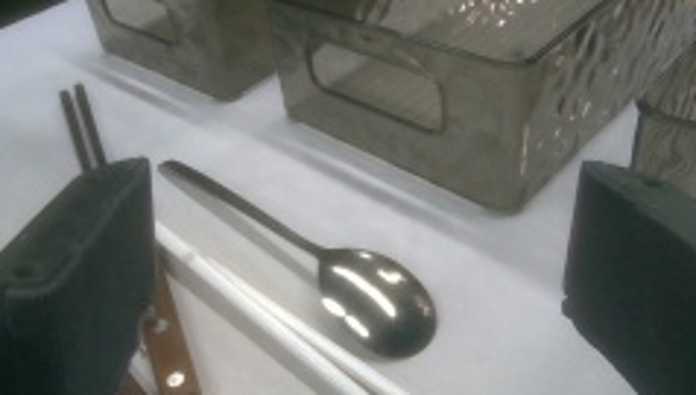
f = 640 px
The depth of the surface at (296, 305) is 0.260 m.
The surface at (317, 27) is at a depth of 0.299 m.
A straight line from the surface at (48, 62) to the surface at (296, 305) would be 0.316 m long.
The distance from the camera to the surface at (48, 62) is 0.455 m.
Measured point to point, the surface at (381, 92) and the surface at (317, 27) are 0.047 m apart.
The estimated depth of the surface at (375, 375) from the camera is 0.231 m.
Of the surface at (124, 232) and the surface at (562, 223), the one in front from the camera's view is the surface at (124, 232).
